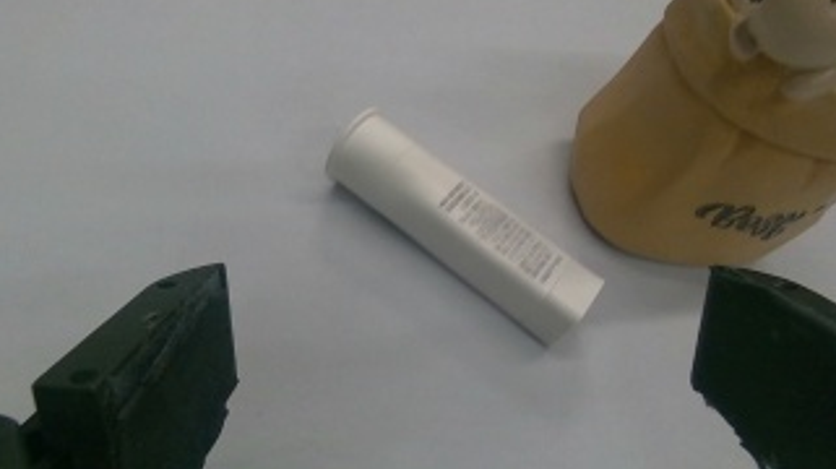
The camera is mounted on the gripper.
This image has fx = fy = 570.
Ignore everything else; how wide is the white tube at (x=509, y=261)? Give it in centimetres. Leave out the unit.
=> 2.5
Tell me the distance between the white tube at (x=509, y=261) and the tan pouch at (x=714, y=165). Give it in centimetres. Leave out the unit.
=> 6.5
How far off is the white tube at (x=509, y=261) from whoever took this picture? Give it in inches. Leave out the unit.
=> 6.5
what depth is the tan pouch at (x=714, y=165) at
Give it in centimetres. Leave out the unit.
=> 16.2
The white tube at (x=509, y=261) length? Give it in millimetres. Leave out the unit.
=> 89
